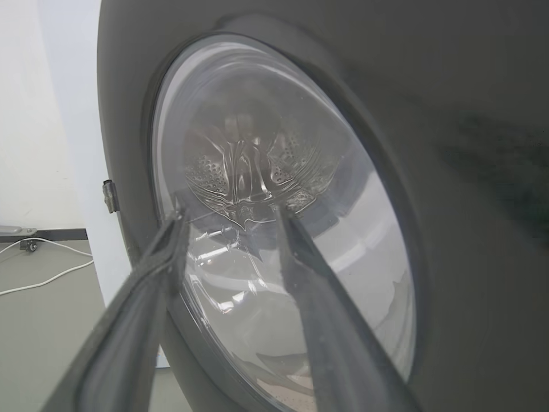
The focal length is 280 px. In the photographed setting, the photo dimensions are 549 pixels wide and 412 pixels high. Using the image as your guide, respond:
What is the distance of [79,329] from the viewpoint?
0.673 m

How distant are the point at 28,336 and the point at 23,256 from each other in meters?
0.426

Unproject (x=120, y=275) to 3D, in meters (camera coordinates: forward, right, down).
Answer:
(0.456, -0.265, 0.121)

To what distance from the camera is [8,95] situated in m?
0.761

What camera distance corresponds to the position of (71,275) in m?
0.850

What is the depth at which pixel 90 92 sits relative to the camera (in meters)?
0.325

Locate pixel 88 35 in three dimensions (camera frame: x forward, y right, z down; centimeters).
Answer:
(30.0, -22.1, -20.5)

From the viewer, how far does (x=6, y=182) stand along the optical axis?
2.896 feet

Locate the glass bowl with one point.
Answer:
(239, 143)

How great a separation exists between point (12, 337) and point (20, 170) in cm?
57.7

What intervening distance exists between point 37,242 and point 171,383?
0.847 metres

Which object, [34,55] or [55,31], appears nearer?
[55,31]

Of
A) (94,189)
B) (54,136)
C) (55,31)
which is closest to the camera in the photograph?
(55,31)

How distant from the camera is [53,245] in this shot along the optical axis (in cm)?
99.1

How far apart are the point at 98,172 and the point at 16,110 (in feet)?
2.507

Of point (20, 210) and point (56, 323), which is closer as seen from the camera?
point (56, 323)

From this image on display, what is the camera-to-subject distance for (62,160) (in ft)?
2.869

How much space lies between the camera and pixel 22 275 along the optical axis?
83.2 cm
